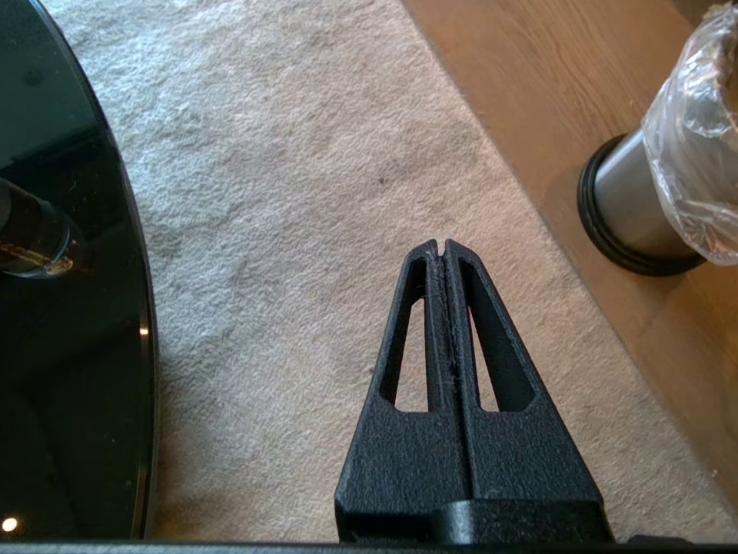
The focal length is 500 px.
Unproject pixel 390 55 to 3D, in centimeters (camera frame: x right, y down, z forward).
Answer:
(3.7, -36.4, 83.2)

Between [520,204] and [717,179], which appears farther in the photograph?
[520,204]

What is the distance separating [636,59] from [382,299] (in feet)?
1.985

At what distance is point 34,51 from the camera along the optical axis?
1.045ft

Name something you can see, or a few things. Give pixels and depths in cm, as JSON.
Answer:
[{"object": "bin", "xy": [736, 153], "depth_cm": 44.4}, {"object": "black round table", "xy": [21, 368], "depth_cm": 27.5}]

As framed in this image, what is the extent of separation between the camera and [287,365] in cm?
70.6

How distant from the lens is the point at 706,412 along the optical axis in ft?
2.227

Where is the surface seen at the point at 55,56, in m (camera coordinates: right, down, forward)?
(-0.191, -0.134, 0.317)

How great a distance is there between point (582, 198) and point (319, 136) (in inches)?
16.43

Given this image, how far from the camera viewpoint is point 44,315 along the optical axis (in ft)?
0.923

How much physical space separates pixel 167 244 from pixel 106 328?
0.509 meters

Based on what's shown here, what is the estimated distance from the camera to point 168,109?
812mm

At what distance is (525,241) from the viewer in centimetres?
74.6

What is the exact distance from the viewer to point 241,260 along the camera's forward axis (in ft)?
2.446

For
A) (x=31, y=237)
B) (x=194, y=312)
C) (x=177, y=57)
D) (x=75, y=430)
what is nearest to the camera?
(x=75, y=430)

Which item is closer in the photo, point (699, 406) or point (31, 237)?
point (31, 237)

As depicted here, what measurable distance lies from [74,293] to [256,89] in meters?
0.618

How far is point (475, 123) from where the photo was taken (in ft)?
2.621
